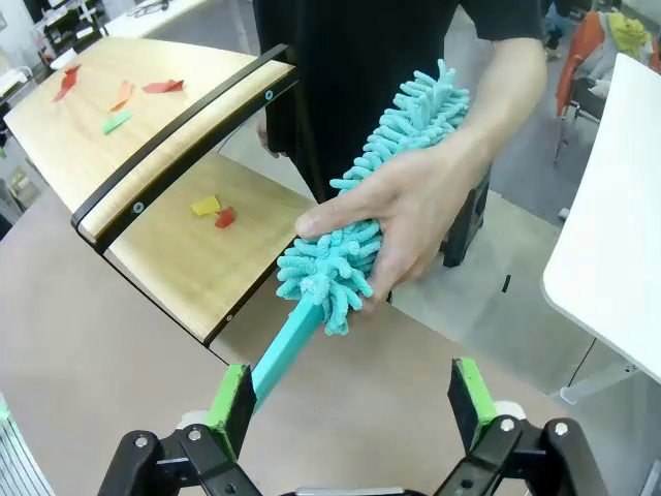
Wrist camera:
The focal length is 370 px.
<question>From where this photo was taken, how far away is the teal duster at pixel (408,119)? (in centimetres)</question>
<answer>29.4cm from the camera.</answer>
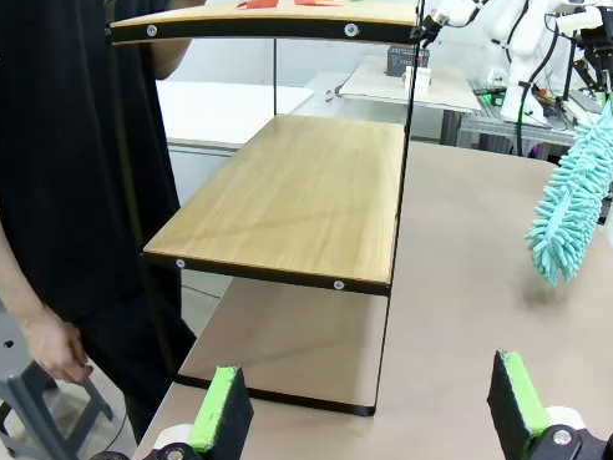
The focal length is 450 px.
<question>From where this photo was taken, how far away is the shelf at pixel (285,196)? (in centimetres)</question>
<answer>43.8cm from the camera.</answer>
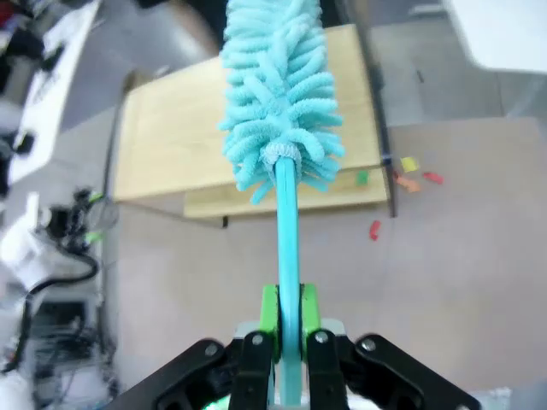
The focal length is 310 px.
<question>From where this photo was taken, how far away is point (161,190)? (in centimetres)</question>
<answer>39.9cm from the camera.</answer>
